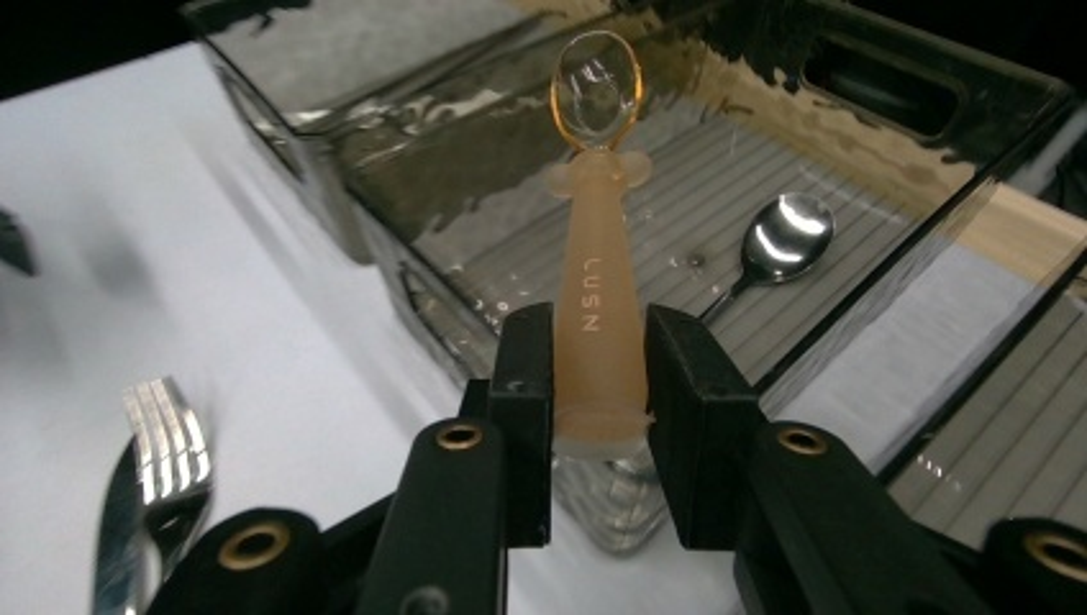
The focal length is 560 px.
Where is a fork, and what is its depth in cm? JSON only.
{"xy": [170, 447], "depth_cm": 21.9}
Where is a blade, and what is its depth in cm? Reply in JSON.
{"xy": [119, 570], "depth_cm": 18.8}
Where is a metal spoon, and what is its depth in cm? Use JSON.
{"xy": [790, 231], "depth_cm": 25.5}
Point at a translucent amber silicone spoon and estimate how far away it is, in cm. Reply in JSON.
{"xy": [601, 418], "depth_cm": 8.3}
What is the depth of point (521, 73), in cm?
25.3
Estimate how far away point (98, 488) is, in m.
0.21
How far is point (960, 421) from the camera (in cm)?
21.7
